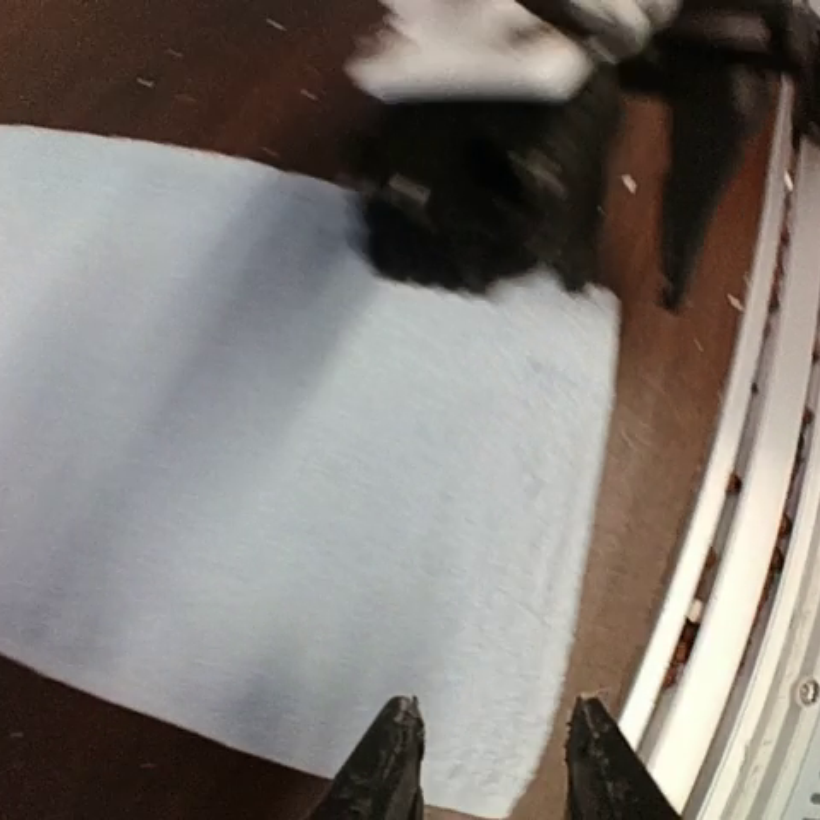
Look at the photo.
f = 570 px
From the tips of the fingers, how far forward along the approach axis is the towel located at column 257, row 491 in centimeters? Roughly is fine. Say it as you would aloud. -> seven centimetres
What lateral offset do the fingertips have to make up to be aligned with the towel located at column 257, row 491 in centimeters? Roughly is fine. Say it as you would aloud. -> left: seven centimetres
